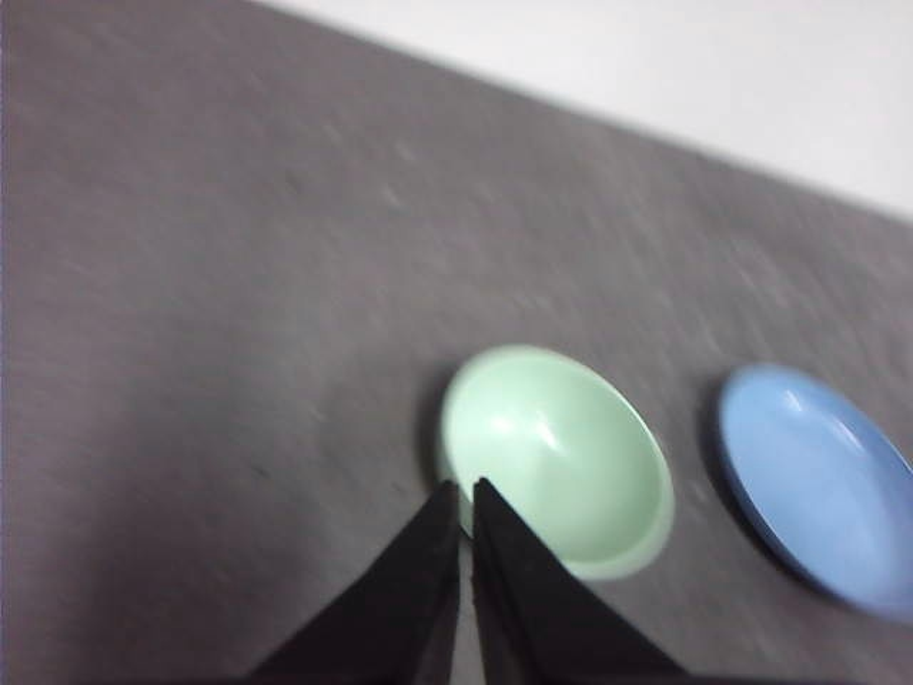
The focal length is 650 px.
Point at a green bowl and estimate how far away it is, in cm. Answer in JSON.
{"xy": [534, 421], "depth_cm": 40.6}
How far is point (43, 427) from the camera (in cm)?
30.3
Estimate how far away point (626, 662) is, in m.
0.068
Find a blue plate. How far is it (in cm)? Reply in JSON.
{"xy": [819, 478], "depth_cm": 50.5}
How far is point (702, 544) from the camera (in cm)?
42.2
